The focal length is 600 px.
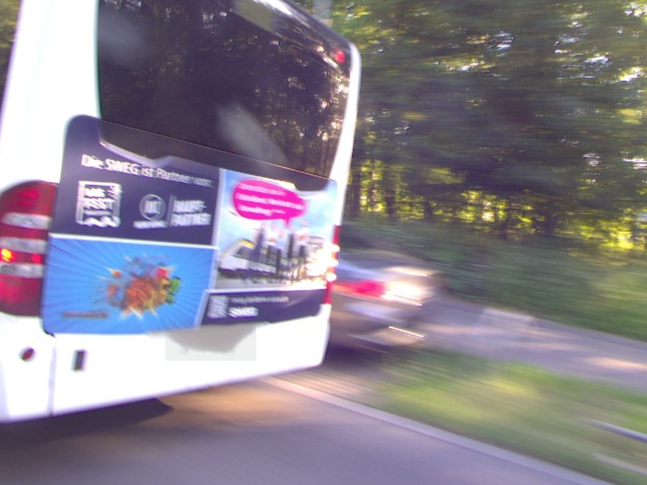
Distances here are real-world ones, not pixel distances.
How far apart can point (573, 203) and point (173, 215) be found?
8.58 m

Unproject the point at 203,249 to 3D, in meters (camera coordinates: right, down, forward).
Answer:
(-0.53, 0.03, 2.78)

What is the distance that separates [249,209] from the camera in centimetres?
299

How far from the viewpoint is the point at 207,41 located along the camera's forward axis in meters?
2.62

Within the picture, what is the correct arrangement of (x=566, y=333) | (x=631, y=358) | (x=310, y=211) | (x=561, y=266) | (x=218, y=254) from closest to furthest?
(x=218, y=254) → (x=310, y=211) → (x=631, y=358) → (x=566, y=333) → (x=561, y=266)

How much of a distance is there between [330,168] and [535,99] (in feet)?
21.7

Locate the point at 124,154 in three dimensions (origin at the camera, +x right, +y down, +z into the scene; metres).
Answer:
(-0.77, -0.34, 2.45)

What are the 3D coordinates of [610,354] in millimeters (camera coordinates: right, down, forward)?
(3644, 1371, 7355)

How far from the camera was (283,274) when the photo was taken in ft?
10.8

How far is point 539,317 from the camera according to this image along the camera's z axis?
9210mm

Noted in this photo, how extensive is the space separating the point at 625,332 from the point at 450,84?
14.3 ft

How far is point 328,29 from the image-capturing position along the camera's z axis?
338 cm

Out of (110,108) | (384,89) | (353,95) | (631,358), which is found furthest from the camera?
(631,358)

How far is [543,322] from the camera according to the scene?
29.5 feet

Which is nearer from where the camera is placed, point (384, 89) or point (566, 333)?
point (384, 89)

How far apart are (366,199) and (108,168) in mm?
1899

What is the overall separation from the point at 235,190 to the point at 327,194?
77 cm

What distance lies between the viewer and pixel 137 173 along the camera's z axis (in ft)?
8.14

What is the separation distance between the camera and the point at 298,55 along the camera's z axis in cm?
322

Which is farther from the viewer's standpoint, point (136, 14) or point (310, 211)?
point (310, 211)

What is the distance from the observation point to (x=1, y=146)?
272 cm

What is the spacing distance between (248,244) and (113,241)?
68 centimetres

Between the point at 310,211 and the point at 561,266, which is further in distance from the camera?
the point at 561,266
